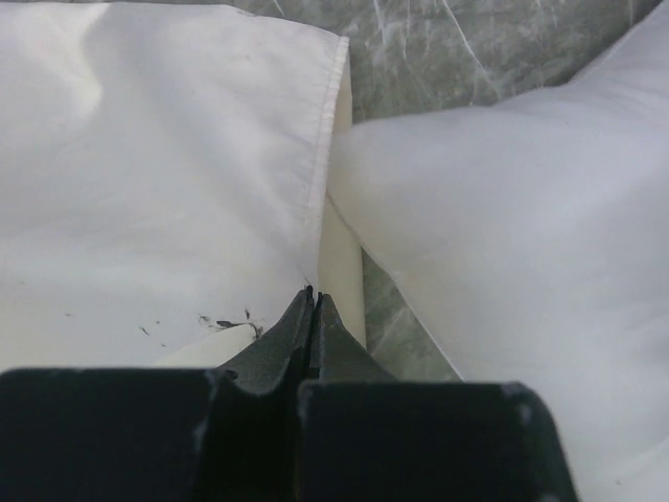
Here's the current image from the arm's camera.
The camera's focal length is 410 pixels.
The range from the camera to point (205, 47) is 27 centimetres.
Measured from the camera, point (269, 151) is 26 centimetres away.
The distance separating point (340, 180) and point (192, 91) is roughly 11 centimetres.
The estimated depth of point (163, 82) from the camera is 27 centimetres.
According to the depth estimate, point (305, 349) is 10 centimetres from the camera.
